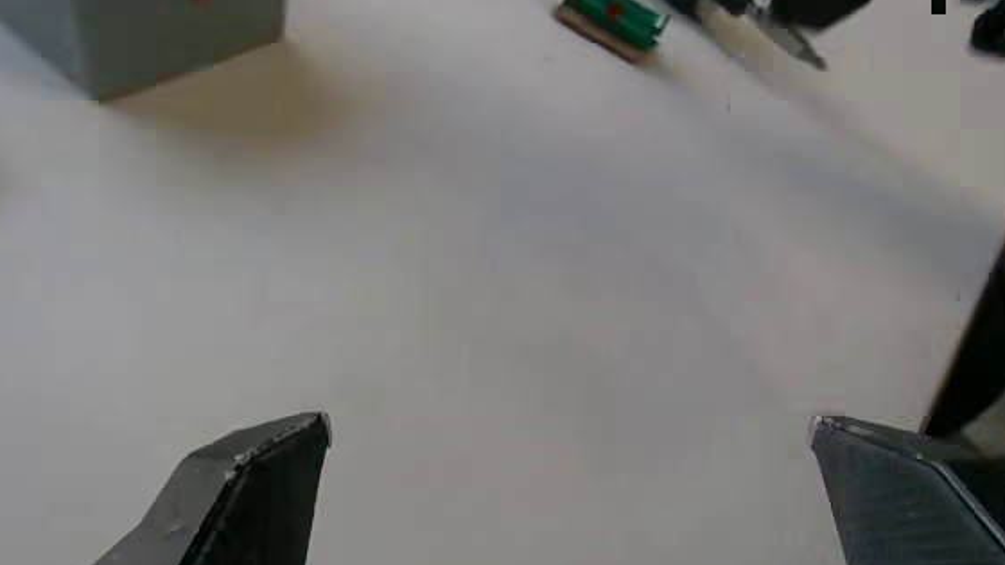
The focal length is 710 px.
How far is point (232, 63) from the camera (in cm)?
23.5
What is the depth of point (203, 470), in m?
0.07
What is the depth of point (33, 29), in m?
0.20
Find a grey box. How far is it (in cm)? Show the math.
Location: (124, 24)
Edges: (9, 27), (282, 27)
Size in the image = 282 − 9 = 273 px
Physical size ≈ 8.2 cm
Distance from the camera = focal length × physical size / size in the image = 710 × 8.2 / 273 = 21.3 cm
